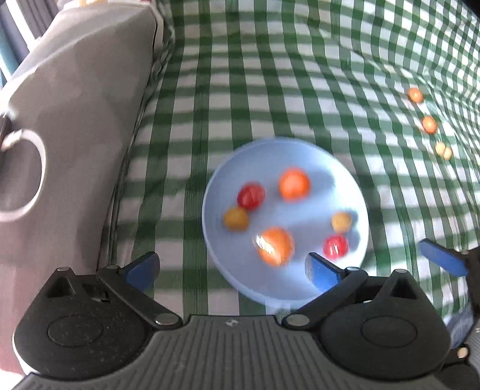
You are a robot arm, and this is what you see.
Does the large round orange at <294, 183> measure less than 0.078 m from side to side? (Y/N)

Y

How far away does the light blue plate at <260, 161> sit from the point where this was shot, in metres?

0.271 m

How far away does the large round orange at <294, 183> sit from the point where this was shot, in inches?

9.9 in

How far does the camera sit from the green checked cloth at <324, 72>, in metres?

0.368 m

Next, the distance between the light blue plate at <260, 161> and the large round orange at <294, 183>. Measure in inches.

2.0 in

